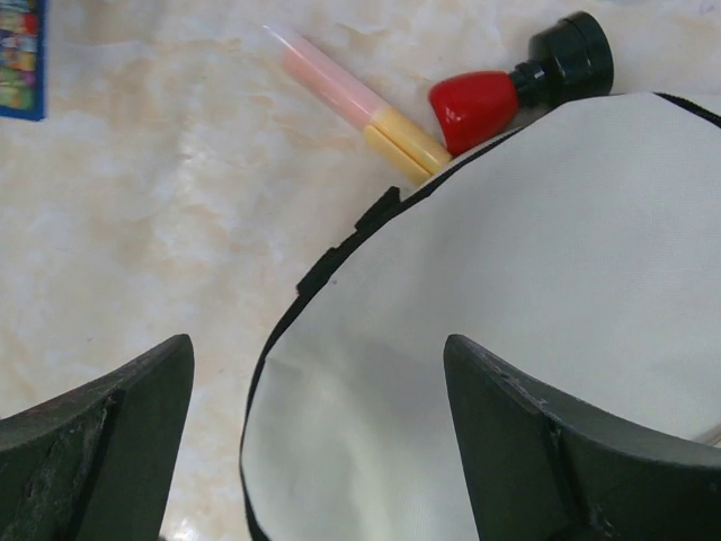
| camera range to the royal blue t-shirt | royal blue t-shirt not visible |
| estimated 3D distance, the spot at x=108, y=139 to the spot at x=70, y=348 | 12.7cm |
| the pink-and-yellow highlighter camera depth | 24.4cm |
